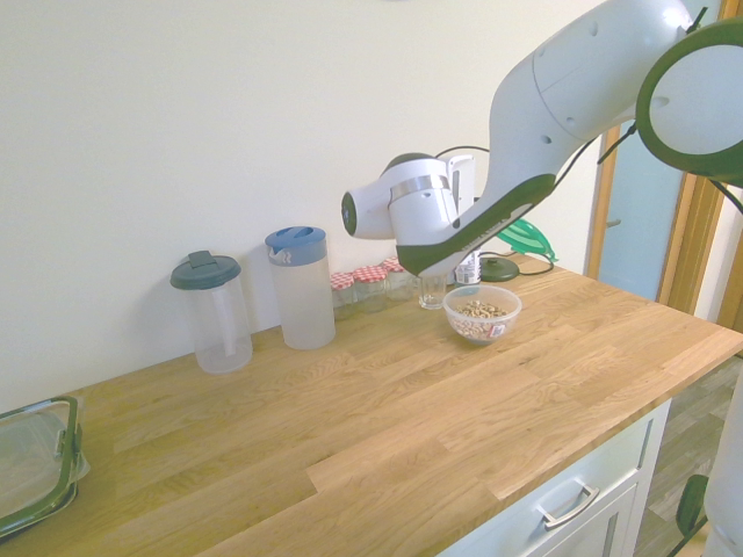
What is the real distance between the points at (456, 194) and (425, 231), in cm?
21.6
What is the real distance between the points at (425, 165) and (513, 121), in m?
0.18
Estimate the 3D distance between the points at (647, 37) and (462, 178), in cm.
44.0
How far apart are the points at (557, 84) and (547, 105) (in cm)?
2.3
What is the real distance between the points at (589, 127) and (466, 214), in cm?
16.9
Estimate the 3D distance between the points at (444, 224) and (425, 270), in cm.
7.0
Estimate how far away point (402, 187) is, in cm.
64.7
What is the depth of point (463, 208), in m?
0.82
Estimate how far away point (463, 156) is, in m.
0.80
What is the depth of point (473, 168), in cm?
81.6
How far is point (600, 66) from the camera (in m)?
0.40
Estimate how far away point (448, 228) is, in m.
0.60
